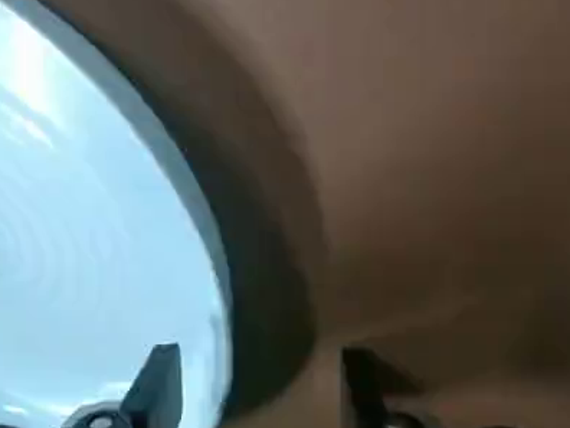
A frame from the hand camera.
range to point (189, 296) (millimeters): 162
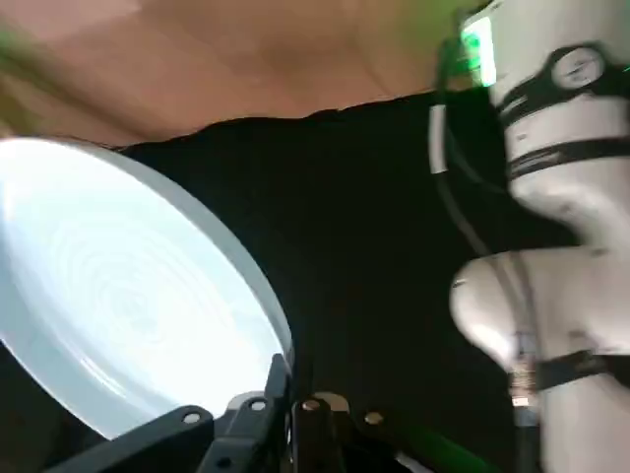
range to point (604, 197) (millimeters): 354
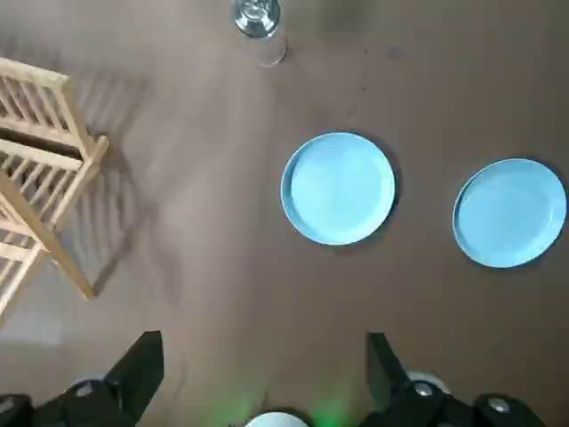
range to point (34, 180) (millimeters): 564
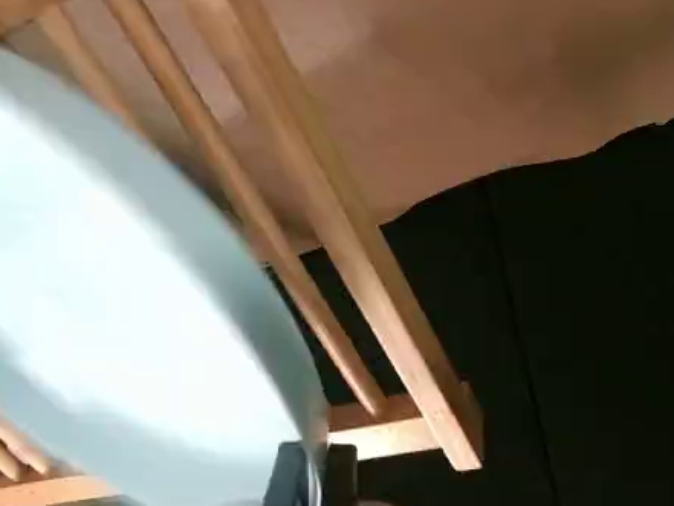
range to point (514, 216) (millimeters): 667
